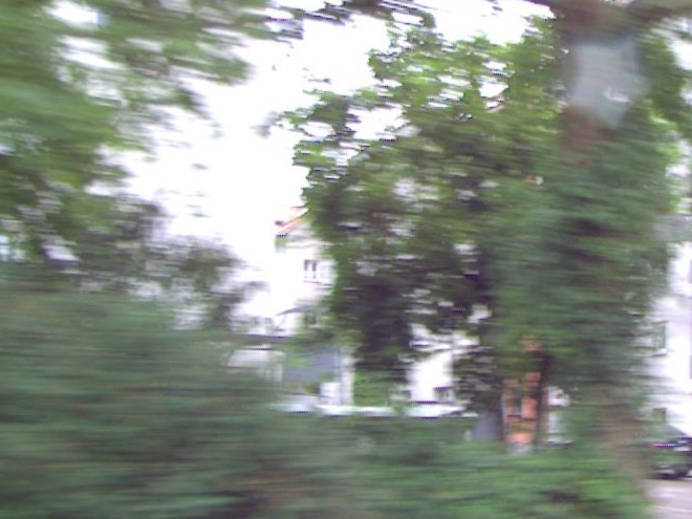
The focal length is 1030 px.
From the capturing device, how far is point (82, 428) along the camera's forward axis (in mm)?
5123

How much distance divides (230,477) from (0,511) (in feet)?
3.82

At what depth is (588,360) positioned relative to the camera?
6.92 metres

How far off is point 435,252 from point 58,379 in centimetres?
910

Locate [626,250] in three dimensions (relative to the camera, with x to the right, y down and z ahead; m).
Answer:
(1.93, -0.07, 6.97)

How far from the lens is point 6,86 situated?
559 cm

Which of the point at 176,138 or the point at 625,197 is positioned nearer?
the point at 625,197

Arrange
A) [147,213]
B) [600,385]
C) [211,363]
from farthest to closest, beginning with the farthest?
[147,213] > [600,385] > [211,363]

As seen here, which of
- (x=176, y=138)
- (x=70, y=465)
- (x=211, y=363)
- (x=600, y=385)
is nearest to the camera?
(x=70, y=465)

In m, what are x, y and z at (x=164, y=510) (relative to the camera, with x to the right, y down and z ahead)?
(-0.89, 1.20, 5.19)

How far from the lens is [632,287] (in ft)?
23.9

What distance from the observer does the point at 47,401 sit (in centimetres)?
511

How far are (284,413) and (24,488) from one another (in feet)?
4.51

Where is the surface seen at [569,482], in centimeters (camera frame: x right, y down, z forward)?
(148, 141, 663)

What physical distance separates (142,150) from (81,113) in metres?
4.32

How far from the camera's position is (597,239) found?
7.11 metres

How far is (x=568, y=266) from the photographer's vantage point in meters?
7.13

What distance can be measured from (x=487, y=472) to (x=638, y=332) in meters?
1.53

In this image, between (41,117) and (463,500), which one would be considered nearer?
(41,117)

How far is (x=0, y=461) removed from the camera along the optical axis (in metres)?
4.82

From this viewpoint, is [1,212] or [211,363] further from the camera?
[1,212]

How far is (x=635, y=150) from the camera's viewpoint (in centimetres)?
705

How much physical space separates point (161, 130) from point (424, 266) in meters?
6.14
